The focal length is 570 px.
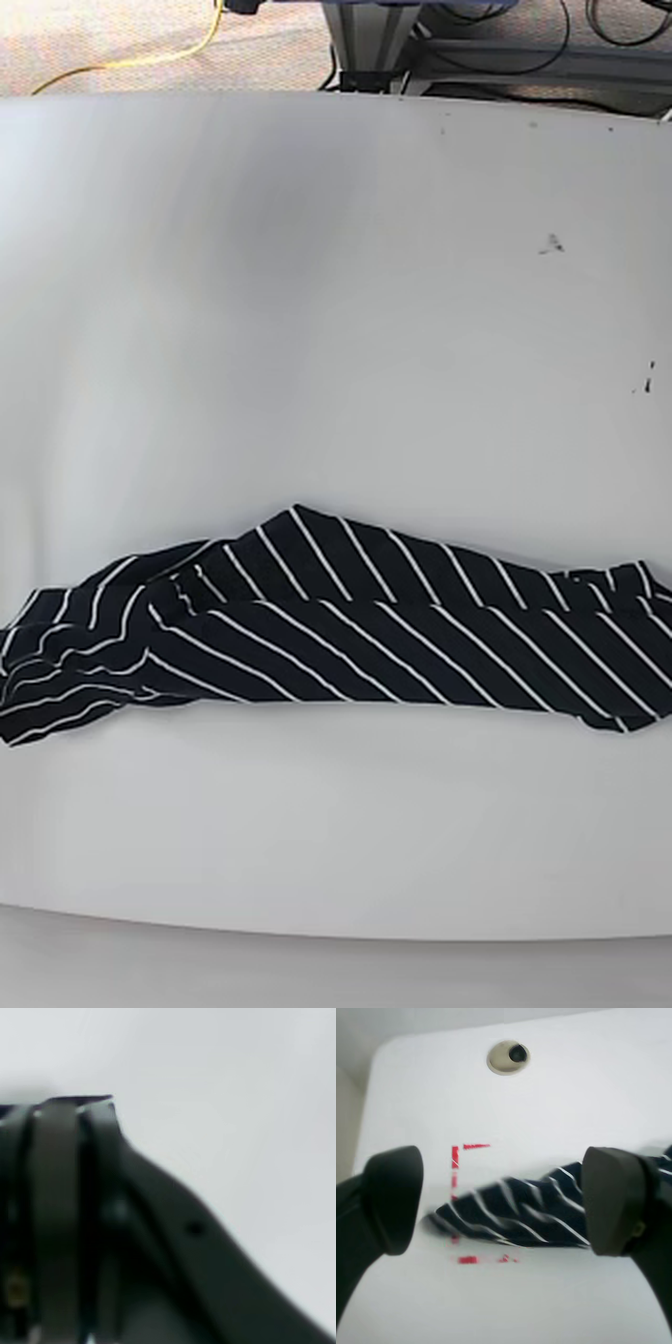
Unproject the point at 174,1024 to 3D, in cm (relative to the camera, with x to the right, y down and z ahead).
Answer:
(0.2, -8.3, 31.8)

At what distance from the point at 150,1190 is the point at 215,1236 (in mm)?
15

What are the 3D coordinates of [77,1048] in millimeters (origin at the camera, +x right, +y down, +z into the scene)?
(-49, -68, 299)

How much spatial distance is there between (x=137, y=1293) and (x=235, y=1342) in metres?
0.029

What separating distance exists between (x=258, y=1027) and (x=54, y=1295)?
26.4cm

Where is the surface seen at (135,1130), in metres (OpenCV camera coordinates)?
(-0.018, -0.023, 0.294)

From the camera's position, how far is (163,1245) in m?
0.083

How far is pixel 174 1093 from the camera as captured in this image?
1.001ft

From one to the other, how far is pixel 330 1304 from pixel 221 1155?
0.294 ft

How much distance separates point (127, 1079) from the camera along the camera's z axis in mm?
301

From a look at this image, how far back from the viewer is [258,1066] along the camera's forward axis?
12.71 inches

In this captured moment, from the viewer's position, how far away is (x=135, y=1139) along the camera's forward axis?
0.293 meters

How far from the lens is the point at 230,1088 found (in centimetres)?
31.5

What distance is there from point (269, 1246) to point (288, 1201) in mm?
27

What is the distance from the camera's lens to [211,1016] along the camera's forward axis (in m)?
0.325

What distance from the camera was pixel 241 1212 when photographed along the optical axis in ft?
0.967

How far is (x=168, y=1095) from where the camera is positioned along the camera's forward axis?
0.304 m
